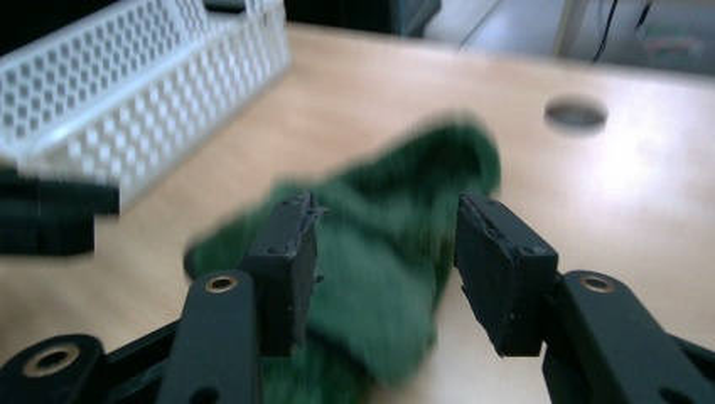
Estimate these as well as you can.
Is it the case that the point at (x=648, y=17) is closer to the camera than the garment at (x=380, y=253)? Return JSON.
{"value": false}
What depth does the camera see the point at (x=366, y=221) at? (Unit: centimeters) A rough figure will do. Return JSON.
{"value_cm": 23}
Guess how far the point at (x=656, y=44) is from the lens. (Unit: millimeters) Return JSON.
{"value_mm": 1526}
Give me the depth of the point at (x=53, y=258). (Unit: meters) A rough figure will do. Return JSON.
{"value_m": 0.17}
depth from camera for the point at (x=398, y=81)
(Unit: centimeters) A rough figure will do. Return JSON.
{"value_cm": 40}
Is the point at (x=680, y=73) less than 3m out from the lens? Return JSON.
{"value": true}
